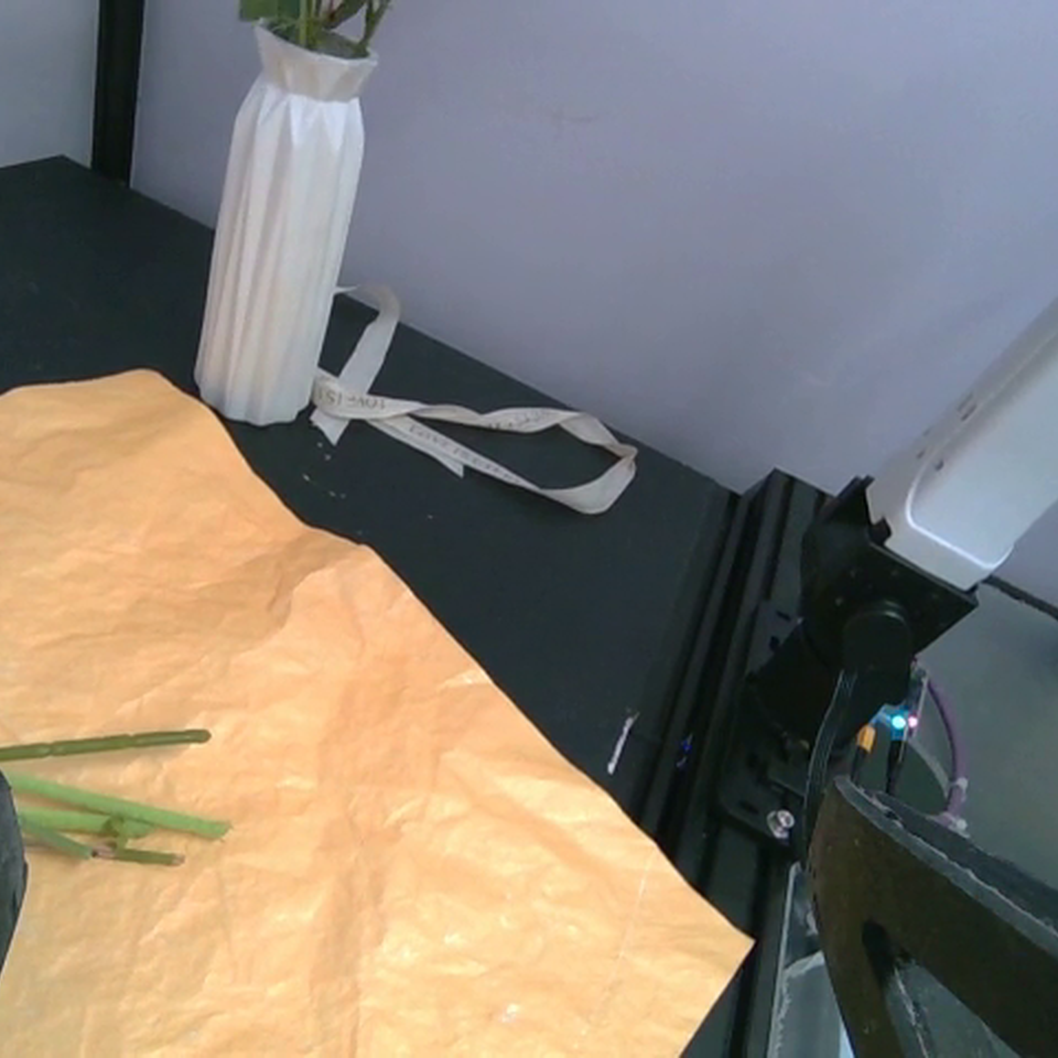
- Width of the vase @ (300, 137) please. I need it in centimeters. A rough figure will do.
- About 8 cm.
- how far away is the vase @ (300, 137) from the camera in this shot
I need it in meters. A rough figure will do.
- Around 0.48 m.
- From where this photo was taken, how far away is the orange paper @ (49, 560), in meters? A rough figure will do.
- Approximately 0.45 m.
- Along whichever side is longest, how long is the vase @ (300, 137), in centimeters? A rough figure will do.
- It measures roughly 23 cm.
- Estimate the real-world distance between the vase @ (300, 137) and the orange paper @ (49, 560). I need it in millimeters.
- About 270 mm, straight-line.
